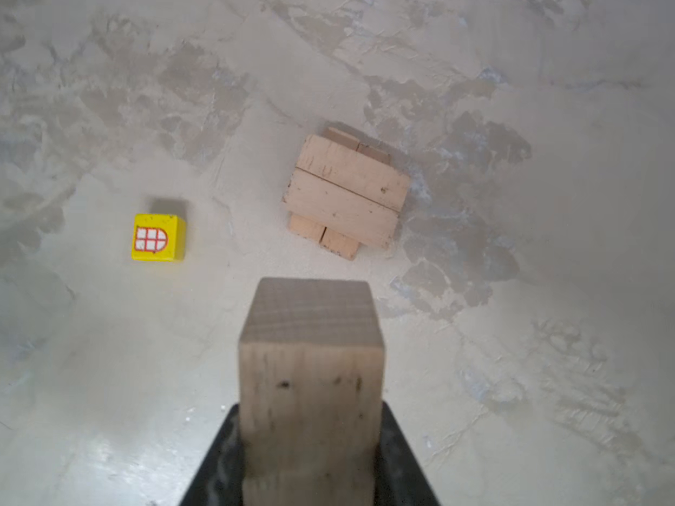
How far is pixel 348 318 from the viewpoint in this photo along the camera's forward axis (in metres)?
0.08

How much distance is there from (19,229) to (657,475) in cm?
46.3

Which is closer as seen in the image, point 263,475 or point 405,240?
point 263,475

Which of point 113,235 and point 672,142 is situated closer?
point 113,235

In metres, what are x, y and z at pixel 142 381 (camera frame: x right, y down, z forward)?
(-0.132, 0.081, 0.245)

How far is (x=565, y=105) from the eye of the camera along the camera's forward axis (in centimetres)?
28.8

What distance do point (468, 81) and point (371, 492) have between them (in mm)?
280

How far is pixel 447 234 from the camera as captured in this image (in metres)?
0.27

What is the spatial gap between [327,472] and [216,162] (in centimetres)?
22.7

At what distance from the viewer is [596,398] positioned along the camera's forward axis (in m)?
0.27

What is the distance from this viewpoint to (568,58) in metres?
0.29

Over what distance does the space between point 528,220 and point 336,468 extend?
250 millimetres

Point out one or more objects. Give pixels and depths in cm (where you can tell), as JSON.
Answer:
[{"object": "tan brick", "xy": [312, 368], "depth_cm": 7.3}, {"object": "yellow window cube", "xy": [158, 237]}, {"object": "wood block tower", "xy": [346, 194], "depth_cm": 23.7}]

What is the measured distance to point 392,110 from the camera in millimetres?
276

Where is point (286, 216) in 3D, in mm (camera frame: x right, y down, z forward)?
(-38, -26, 262)

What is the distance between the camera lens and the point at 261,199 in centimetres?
26.1

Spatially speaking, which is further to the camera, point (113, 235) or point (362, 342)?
point (113, 235)

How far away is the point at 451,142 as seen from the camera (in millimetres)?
278
